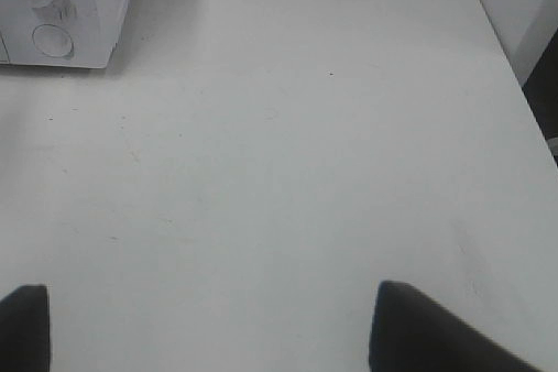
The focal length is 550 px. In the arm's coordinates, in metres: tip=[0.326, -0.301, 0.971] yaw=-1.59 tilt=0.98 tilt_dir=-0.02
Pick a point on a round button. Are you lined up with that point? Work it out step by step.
Round button: at (52, 39)
Where the gripper would land if it went straight down: below the image
Gap right in the image ≈ -0.135 m
Gap up in the image ≈ 0.349 m
Image right, in the arm's axes = (cos(yaw), sin(yaw)) = (cos(-1.59), sin(-1.59)) = (-0.019, -1.000)
Image up, in the arm's axes = (-sin(yaw), cos(yaw)) = (1.000, -0.019)
Move = gap right * image right + gap up * image up = -0.135 * (-0.019, -1.000) + 0.349 * (1.000, -0.019) = (0.352, 0.128) m
Target = tip + move = (0.326, -0.301) + (0.352, 0.128) = (0.678, -0.173) m
Distance to move = sqrt(0.352^2 + 0.128^2) = 0.375 m
Lined up (within 0.02 m)? 0.375 >= 0.02, so no
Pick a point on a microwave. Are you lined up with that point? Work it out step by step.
Microwave: at (96, 3)
Where the gripper would land if it went straight down: below the image
Gap right in the image ≈ -0.090 m
Gap up in the image ≈ 0.350 m
Image right, in the arm's axes = (cos(yaw), sin(yaw)) = (cos(-1.59), sin(-1.59)) = (-0.019, -1.000)
Image up, in the arm's axes = (-sin(yaw), cos(yaw)) = (1.000, -0.019)
Move = gap right * image right + gap up * image up = -0.090 * (-0.019, -1.000) + 0.350 * (1.000, -0.019) = (0.352, 0.083) m
Target = tip + move = (0.326, -0.301) + (0.352, 0.083) = (0.678, -0.218) m
Distance to move = sqrt(0.352^2 + 0.083^2) = 0.362 m
Lined up (within 0.02 m)? 0.362 >= 0.02, so no
